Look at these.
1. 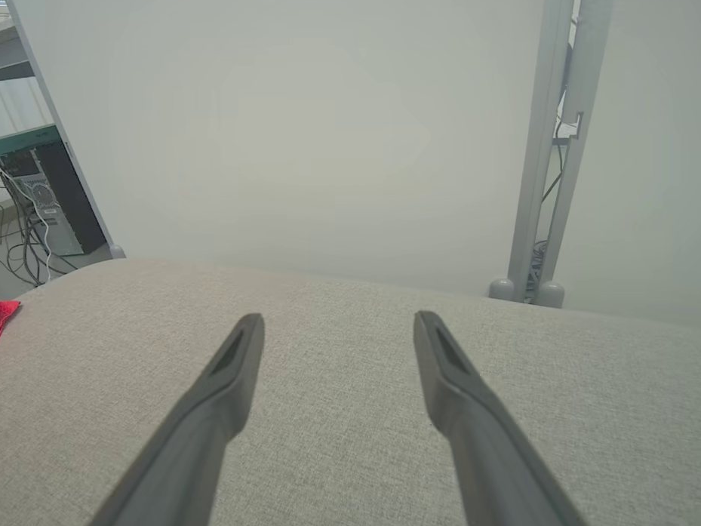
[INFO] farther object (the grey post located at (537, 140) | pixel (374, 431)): The grey post located at (537, 140).
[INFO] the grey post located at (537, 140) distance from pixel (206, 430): 60 cm.
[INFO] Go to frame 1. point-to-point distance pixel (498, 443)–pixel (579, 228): 61 cm.
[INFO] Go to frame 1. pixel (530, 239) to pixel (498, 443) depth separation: 55 cm.
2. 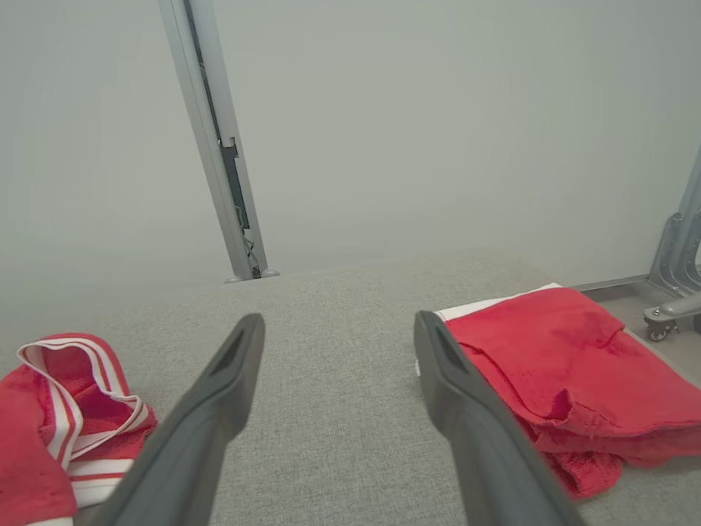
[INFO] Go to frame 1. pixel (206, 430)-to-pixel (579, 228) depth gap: 51 cm.
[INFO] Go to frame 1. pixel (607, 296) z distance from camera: 61 cm.
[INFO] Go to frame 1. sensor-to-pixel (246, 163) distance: 73 cm.
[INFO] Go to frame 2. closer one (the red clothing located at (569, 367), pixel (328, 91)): The red clothing located at (569, 367).
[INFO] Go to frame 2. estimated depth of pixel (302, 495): 20 cm.
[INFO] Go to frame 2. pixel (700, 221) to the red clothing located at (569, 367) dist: 97 cm.
